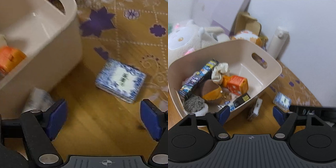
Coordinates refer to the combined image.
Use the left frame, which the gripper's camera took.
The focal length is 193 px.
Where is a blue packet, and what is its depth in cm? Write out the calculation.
Position in the image: (120, 79)
Edges: (101, 70), (140, 89)
Size in the image = sqrt((140 - 101)^2 + (89 - 70)^2) = 43 px
Actual size: about 6.5 cm
Depth = focal length * actual size / size in the image = 193 * 6.5 / 43 = 29.2 cm
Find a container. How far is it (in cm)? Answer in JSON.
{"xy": [66, 2], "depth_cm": 25.9}
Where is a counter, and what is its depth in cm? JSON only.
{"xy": [107, 125], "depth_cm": 27.0}
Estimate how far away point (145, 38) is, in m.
0.34
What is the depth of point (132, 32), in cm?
35.3
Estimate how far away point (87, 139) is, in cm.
26.0
